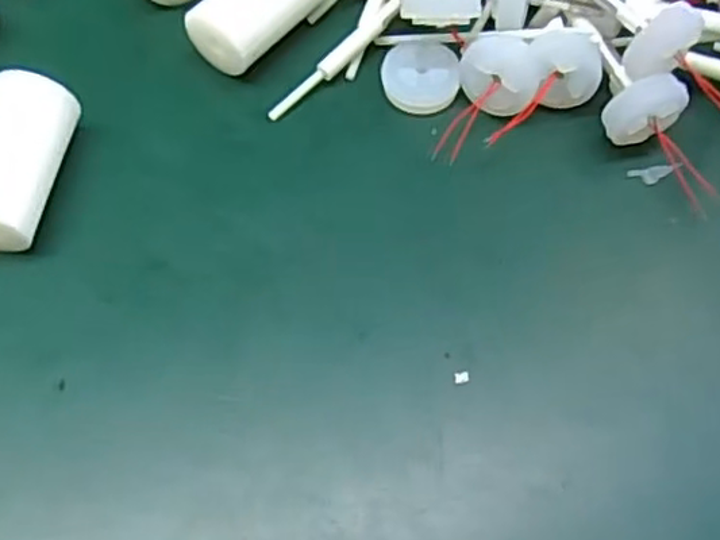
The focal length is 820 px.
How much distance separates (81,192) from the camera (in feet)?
0.669

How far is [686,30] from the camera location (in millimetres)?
196

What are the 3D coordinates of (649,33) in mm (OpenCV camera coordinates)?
(69, -57, 194)

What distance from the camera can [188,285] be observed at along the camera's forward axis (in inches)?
7.59

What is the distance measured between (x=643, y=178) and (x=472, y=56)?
5.4cm

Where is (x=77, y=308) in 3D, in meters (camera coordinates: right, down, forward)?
(-0.065, 0.009, 0.190)

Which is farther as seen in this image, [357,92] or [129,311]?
[357,92]

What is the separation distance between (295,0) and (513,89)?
64mm

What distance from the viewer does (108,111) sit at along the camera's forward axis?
0.707ft

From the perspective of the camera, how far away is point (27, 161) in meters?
0.193

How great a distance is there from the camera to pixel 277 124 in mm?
217

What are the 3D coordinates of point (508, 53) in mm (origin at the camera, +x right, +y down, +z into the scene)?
(38, -55, 207)

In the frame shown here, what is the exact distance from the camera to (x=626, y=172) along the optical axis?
211 millimetres

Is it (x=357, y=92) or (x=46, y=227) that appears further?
(x=357, y=92)

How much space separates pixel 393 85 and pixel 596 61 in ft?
0.174

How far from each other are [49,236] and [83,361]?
34 millimetres

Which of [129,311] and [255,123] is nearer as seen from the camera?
[129,311]

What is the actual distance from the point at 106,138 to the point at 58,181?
17 millimetres

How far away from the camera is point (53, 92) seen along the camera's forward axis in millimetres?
199

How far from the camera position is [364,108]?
0.724ft
